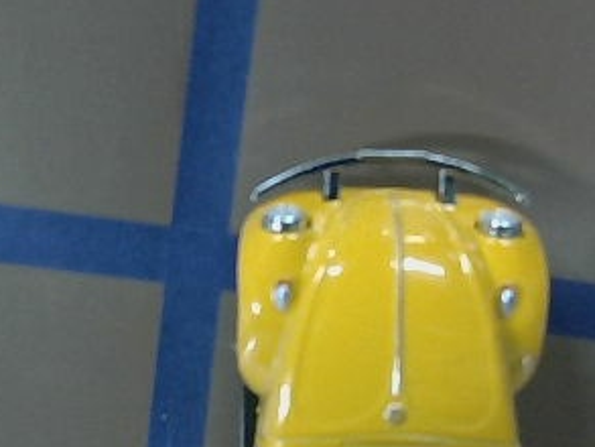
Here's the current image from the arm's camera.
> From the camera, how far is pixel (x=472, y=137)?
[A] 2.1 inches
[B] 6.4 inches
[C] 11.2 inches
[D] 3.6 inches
[B] 6.4 inches
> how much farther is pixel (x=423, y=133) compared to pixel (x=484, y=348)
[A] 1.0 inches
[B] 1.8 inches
[A] 1.0 inches
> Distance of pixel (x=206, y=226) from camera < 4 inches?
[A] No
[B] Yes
[A] No
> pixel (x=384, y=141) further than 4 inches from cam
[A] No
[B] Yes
[B] Yes
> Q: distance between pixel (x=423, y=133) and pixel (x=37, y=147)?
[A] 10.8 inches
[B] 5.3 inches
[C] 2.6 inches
[C] 2.6 inches
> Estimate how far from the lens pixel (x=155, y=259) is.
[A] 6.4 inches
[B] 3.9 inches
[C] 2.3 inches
[A] 6.4 inches
